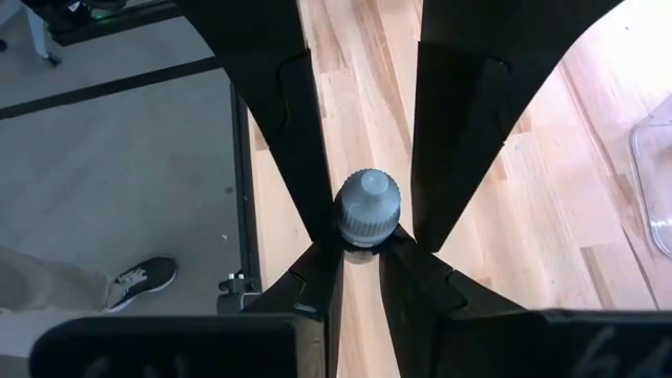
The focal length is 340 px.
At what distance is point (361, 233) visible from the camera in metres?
0.09

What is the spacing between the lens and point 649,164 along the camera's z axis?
0.34m

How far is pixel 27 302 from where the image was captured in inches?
32.57

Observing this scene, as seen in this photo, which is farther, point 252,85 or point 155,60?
point 155,60

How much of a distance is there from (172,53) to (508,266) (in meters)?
1.77

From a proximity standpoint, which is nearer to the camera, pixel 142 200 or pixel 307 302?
pixel 307 302

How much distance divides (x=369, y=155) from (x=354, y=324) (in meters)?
0.18

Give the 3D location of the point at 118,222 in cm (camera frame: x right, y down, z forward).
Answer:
(-89.6, 14.5, 140.3)

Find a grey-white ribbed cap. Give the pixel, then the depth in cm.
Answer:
(366, 208), 8.1 cm

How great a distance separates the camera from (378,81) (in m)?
0.41

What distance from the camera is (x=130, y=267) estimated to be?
1.33 m

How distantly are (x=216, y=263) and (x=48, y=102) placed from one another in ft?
4.15

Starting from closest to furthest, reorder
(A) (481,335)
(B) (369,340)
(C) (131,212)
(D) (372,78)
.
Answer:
1. (A) (481,335)
2. (B) (369,340)
3. (D) (372,78)
4. (C) (131,212)

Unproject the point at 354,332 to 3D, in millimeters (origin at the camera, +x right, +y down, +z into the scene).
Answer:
(19, 143, 335)

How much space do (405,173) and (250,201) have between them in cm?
17.8

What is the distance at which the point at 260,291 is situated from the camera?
0.36 m

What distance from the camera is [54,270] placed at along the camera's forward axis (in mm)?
931

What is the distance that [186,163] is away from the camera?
1436 millimetres
